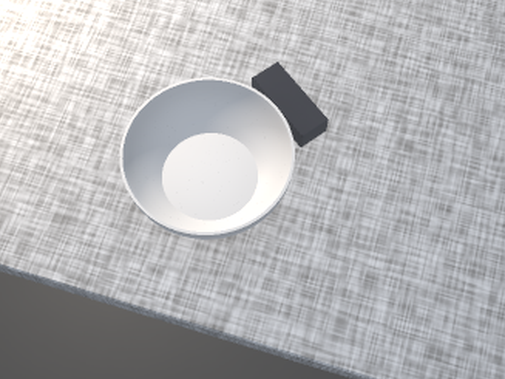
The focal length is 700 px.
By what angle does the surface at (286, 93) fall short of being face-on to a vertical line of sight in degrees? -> 0°
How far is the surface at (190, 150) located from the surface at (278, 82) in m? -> 0.124 m
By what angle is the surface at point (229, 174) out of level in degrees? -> 0°
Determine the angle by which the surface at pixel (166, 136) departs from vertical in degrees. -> 50°
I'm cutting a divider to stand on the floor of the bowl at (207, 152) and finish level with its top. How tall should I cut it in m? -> 0.054 m
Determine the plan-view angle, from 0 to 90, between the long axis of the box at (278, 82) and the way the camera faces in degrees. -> 37°
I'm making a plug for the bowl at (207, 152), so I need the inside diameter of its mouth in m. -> 0.172 m
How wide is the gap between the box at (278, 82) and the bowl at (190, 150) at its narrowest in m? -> 0.020 m
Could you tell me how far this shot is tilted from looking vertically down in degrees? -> 24°
